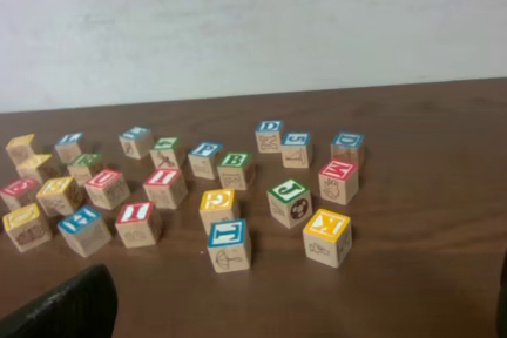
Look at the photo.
Ignoring left-right and up-down, how far ahead of the fingers along the gripper's pointing direction is the yellow-faced cube at (25, 223)?
1. 223 mm
2. 332 mm
1.
Figure out whether the yellow-faced cube at (25, 223) lies left or right of the hand.
1. left
2. right
1.
